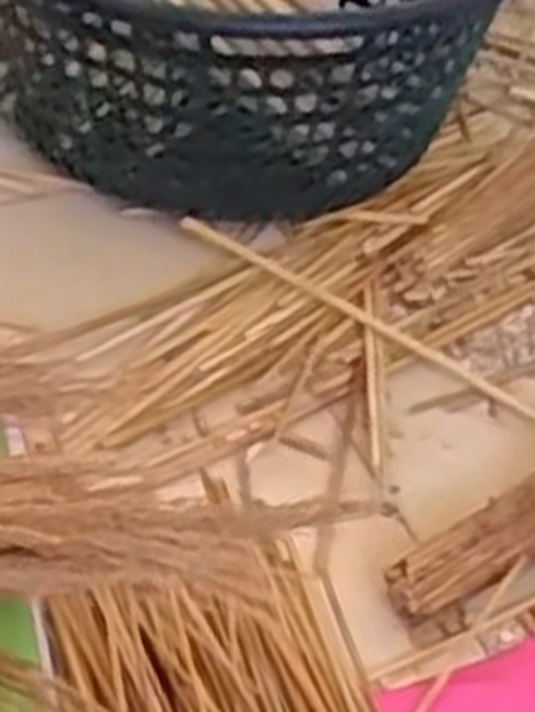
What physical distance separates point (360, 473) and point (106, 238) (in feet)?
1.012

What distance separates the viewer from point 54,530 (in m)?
0.452

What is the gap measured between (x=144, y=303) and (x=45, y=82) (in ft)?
0.771

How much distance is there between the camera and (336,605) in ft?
2.913

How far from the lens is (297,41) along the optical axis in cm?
93.3

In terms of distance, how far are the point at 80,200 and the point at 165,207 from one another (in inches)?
3.07

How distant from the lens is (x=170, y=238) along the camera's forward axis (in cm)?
113.0

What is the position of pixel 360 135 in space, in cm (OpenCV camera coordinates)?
(7.0, -16.8, 107.0)

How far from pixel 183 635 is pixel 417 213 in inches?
19.26

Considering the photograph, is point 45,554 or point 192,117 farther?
point 192,117

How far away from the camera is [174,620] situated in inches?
31.21

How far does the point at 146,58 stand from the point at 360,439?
31.5 cm

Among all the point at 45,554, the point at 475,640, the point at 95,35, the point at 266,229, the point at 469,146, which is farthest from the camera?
the point at 469,146

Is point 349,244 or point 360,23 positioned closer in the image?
point 360,23

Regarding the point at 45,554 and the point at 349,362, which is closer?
the point at 45,554

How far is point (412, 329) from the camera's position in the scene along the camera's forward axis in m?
1.078

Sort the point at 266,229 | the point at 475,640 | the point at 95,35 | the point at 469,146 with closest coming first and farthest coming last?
the point at 475,640 < the point at 95,35 < the point at 266,229 < the point at 469,146

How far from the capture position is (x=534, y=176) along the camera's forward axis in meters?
1.194

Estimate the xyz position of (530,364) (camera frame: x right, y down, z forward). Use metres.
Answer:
(0.199, 0.007, 1.073)

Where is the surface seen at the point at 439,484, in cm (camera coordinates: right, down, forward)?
(12.4, 9.3, 100.9)

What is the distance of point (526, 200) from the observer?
1.172m

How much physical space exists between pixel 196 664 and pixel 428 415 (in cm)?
31.3

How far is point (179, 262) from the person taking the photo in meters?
1.116
